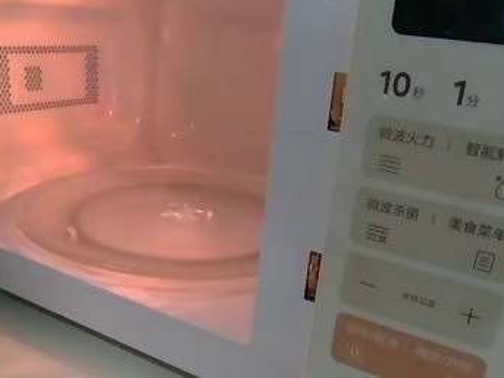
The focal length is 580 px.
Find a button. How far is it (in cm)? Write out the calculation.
Pixel: (437, 303)
Edge pixels: (344, 278), (498, 322)
Span in the image = sqrt((498 - 344)**2 + (322 - 278)**2) = 160 px
Real span ~ 5.9 cm
Distance from the camera = focal length * real span / span in the image = 580 * 5.9 / 160 = 21.4 cm
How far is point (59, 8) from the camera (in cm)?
51.7
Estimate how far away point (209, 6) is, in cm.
59.0
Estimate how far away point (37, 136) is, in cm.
53.4
